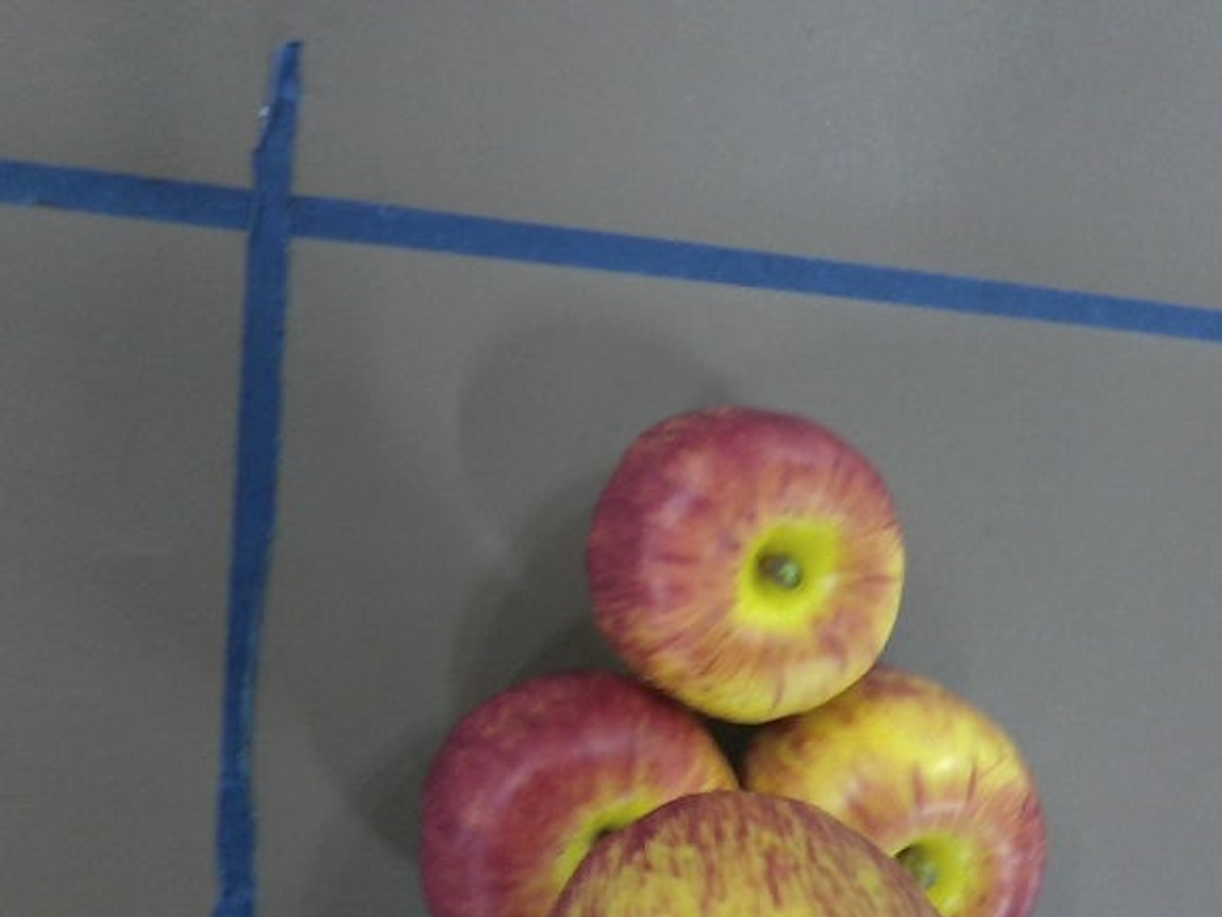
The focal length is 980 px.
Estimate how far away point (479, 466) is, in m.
0.244
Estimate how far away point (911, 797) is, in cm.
21.6
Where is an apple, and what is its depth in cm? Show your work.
Position in the image: (578, 749)
Edges: (429, 907), (660, 694)
Apparent size = √((660 − 429)² + (907 − 694)²) = 314 px
Actual size ≈ 6.6 cm
Depth = focal length × actual size / apparent size = 980 × 6.6 / 314 = 20.6 cm
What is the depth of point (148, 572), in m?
0.228
